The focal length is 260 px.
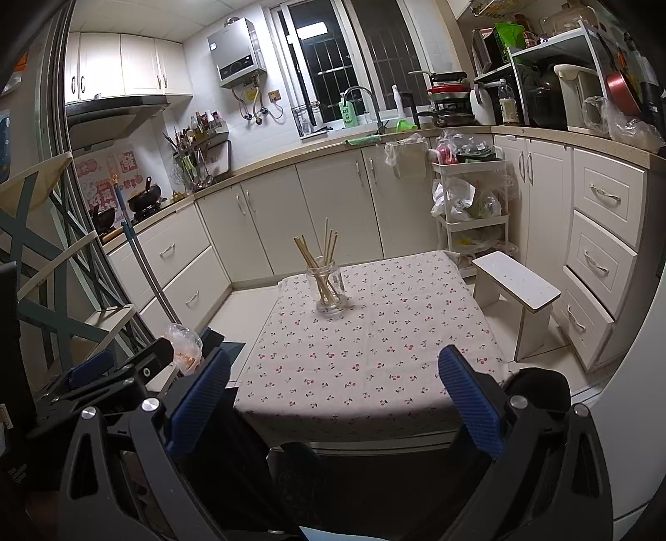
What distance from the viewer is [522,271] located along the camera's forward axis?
0.788 metres

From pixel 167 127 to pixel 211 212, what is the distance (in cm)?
103.7

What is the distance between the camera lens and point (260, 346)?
0.570 m

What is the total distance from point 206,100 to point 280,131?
2.492 ft

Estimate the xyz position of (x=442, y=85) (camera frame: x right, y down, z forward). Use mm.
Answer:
(650, -1171, 1113)

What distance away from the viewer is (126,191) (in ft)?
4.426

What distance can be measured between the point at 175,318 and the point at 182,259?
0.523 meters

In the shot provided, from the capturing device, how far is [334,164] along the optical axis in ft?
4.178

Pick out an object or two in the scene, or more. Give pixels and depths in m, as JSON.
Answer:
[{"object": "white stool", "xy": [516, 286], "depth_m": 0.736}]

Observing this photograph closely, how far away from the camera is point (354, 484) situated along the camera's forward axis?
55.9cm

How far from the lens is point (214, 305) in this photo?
159.4 cm

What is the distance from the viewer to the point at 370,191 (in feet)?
4.335

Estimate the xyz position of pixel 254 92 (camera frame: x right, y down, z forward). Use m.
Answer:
(-0.609, -1.408, 1.487)

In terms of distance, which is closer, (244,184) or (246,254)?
(244,184)

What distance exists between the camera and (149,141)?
4.960ft

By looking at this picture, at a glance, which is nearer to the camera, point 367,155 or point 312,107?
point 367,155

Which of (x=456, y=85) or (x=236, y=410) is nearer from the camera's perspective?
(x=236, y=410)

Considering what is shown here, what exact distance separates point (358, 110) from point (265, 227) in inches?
44.52
